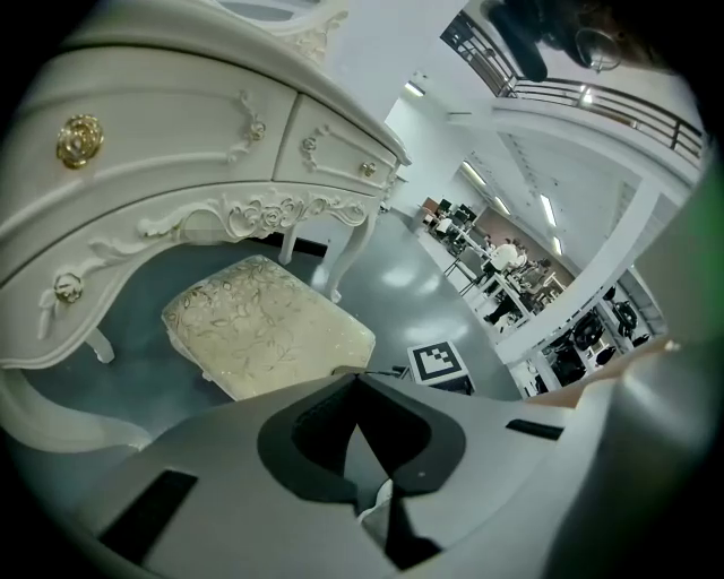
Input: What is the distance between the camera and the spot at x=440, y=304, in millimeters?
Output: 1568
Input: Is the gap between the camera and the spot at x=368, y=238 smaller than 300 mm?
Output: no
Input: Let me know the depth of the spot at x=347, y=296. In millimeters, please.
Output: 1050
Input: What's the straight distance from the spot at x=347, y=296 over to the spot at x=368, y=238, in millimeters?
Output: 471
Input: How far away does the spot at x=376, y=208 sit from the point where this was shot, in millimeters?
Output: 579
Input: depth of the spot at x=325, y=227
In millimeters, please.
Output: 1169
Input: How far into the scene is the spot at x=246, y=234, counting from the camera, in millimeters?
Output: 208
